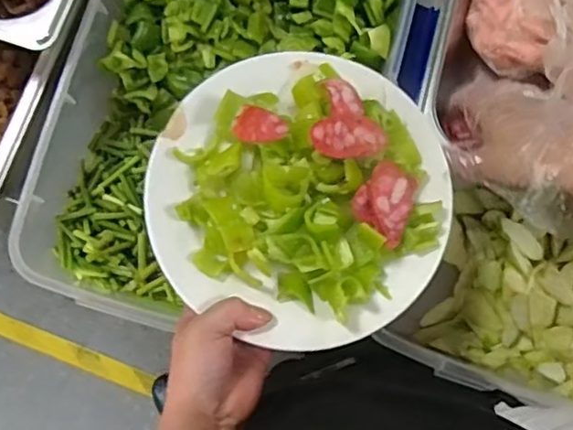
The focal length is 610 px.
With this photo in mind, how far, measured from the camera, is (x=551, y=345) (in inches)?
20.71

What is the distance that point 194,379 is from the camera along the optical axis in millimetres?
394

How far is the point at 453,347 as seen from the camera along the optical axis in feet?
1.89

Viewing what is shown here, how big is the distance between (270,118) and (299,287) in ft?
0.40

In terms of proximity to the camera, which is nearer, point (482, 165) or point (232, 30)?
point (482, 165)

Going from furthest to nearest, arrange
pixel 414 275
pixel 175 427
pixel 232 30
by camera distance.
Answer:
1. pixel 232 30
2. pixel 414 275
3. pixel 175 427

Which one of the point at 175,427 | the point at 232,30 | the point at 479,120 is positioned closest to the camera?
the point at 175,427

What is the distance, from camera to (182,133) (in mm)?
461

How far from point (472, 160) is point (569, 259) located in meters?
0.16

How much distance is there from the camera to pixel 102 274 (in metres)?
0.53

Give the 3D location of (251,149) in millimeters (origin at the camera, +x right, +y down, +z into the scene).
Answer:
(-25, -48, 441)

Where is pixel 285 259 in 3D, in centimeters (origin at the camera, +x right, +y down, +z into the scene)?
(0.0, 3.0, 41.6)

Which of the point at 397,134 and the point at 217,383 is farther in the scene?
the point at 397,134

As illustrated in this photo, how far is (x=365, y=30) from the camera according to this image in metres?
0.56

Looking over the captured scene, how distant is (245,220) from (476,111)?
21.6 centimetres

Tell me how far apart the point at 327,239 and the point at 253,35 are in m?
0.24

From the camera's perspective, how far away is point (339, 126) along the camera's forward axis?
41.7cm

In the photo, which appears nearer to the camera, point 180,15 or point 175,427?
point 175,427

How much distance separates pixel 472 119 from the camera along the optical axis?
1.620 ft

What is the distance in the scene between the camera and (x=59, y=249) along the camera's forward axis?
54.3 centimetres

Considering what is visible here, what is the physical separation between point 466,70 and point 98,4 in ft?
1.12

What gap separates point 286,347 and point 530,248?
10.92 inches

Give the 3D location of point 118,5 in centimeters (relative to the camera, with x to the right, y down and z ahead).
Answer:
(-15.6, -19.4, 56.4)
